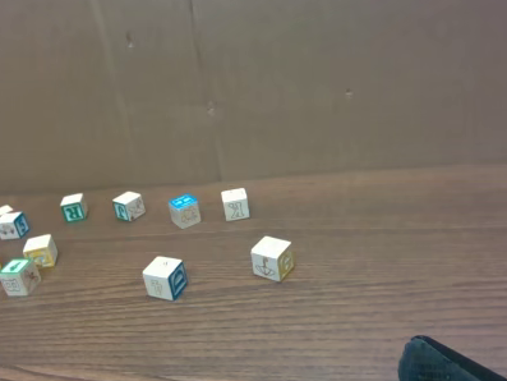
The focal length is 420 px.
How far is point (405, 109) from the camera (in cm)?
54.9
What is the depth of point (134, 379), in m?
0.329
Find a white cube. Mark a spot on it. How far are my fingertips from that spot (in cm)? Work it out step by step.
Where the fingertips would meet: pixel (202, 356), depth ≈ 9.5 cm
White cube: pixel (273, 258), depth ≈ 39.5 cm
Ahead = object depth - fingertip depth = 39.5 - 9.5 = 30.0 cm
Right of the fingertips ≈ 6.8 cm
Down from the fingertips ≈ 1.7 cm
Straight-line distance = √(ahead² + right² + down²) = √(30.0² + 6.8² + 1.7²) = 30.8 cm
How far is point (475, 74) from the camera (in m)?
0.512
